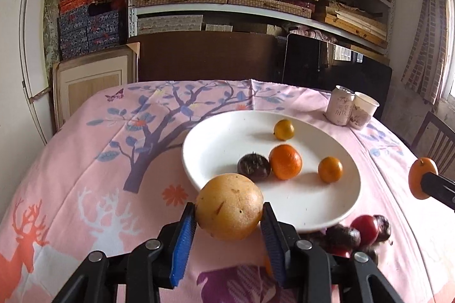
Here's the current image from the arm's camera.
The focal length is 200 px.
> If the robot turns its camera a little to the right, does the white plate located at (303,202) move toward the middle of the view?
Yes.
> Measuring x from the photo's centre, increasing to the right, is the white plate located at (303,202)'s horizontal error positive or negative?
Positive.
